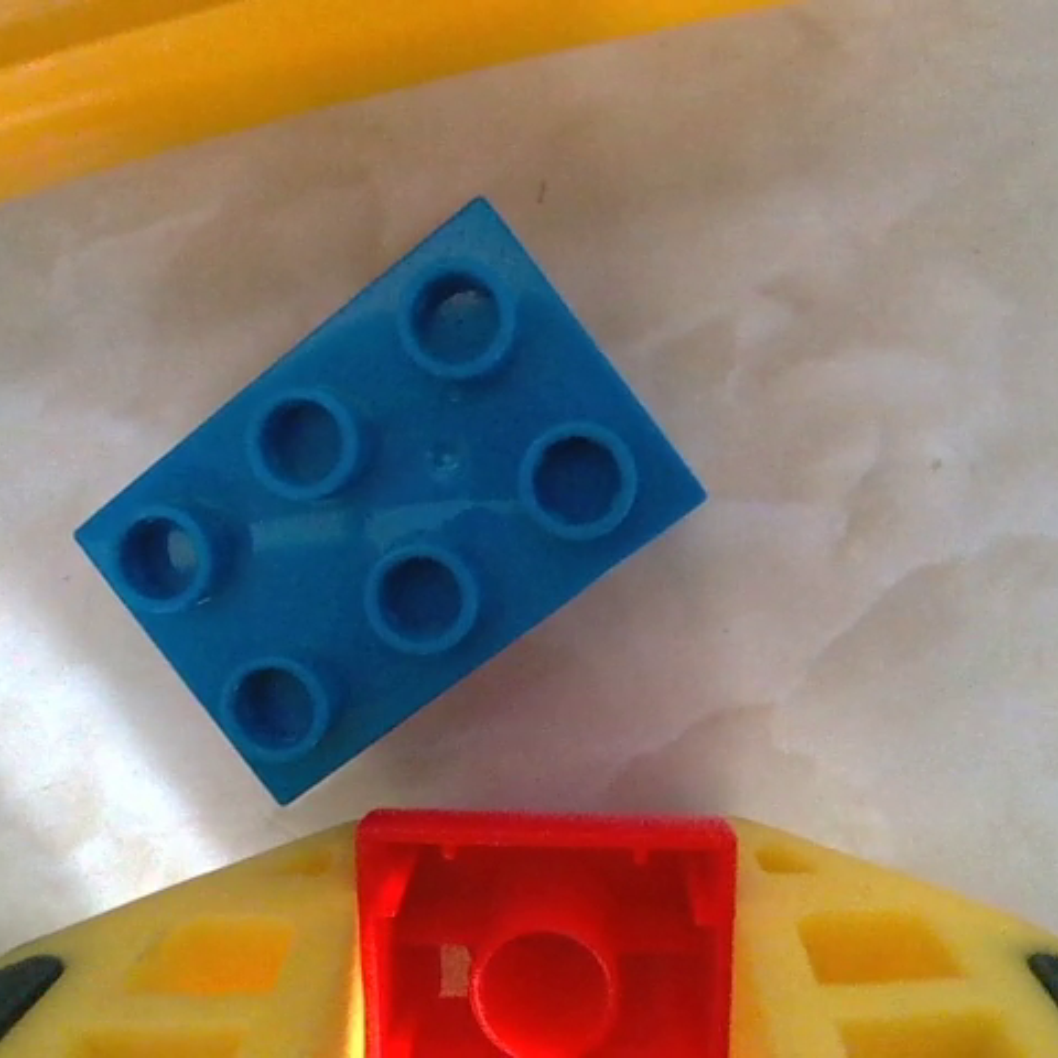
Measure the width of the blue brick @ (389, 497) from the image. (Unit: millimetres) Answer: 31 millimetres
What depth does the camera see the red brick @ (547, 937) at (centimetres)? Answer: 7.4 centimetres
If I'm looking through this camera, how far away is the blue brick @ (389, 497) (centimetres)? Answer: 7.4 centimetres
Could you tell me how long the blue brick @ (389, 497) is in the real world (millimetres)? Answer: 46 millimetres
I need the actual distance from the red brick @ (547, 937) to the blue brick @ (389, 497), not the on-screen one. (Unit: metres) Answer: 0.040 metres
